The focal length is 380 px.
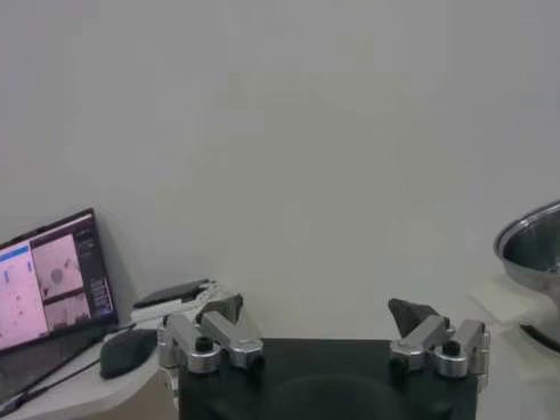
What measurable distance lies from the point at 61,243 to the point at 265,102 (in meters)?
0.536

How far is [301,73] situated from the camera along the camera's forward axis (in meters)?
0.672

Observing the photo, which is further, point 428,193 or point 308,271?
point 308,271

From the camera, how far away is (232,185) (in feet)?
2.421

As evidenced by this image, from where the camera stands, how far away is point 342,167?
0.674 meters

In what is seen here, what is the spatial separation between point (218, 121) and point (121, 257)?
36.4 centimetres

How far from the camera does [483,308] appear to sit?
1.087 ft

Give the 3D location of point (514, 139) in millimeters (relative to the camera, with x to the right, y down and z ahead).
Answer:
(383, -114, 586)

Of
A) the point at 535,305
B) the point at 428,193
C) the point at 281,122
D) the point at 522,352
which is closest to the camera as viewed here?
the point at 535,305

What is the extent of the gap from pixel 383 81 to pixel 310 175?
0.206 m

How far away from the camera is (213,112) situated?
2.391ft

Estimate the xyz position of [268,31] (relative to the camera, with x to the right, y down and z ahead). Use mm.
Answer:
(-20, -322, 679)

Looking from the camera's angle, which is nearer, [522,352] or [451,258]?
[522,352]

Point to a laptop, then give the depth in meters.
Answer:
(41, 282), 0.844 meters

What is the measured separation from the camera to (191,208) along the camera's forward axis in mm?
768

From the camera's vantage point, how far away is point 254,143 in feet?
2.343

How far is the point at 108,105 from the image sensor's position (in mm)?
791

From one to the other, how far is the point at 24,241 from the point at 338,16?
0.809m
